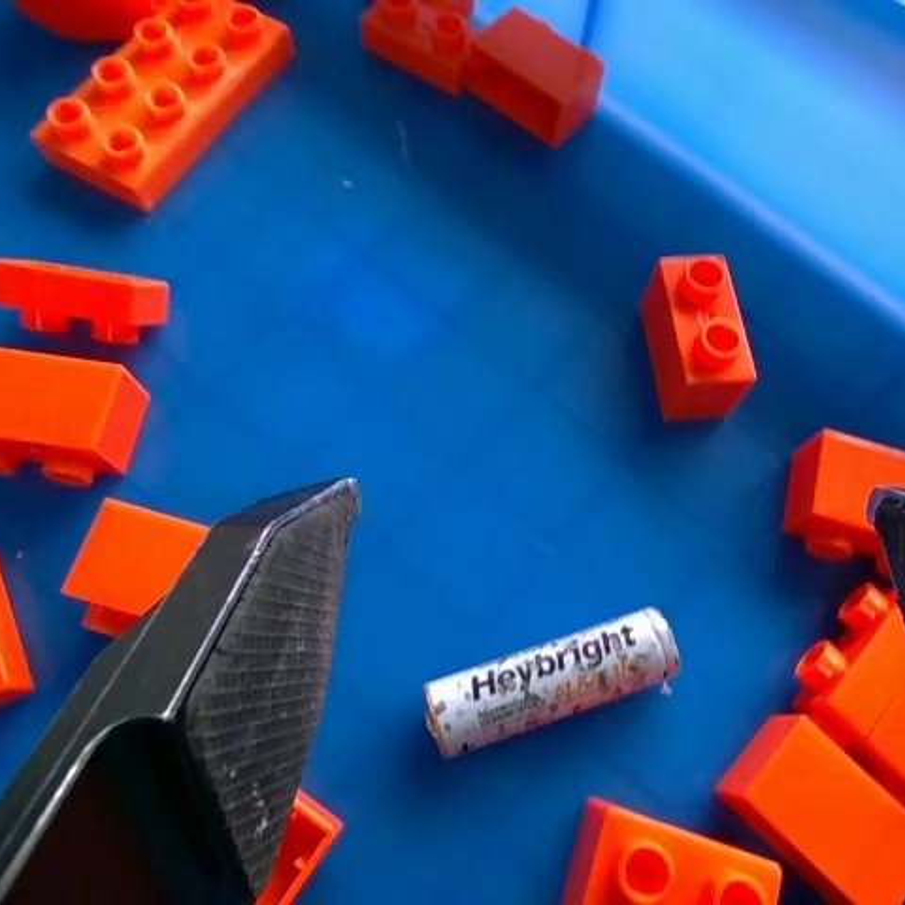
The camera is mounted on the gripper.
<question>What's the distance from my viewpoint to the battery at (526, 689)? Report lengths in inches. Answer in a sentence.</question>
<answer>The battery at (526, 689) sits 5.1 inches from the camera.</answer>
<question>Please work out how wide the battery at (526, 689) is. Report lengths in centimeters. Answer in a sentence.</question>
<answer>The battery at (526, 689) measures 1.3 centimeters across.</answer>
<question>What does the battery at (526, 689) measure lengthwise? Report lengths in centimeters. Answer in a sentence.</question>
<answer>Taking its longest dimension, the battery at (526, 689) measures about 4.6 centimeters.</answer>
